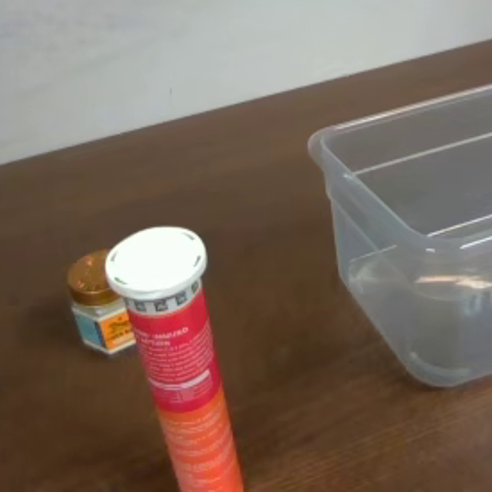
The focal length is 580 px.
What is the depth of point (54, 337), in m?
0.369
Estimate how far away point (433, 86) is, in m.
0.625
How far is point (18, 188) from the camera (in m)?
0.555
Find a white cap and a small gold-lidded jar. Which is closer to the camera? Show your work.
White cap: at (156, 260), depth ~ 18.5 cm
Small gold-lidded jar: at (97, 303), depth ~ 33.1 cm
Compare the depths: 18.5 < 33.1
Closer: white cap
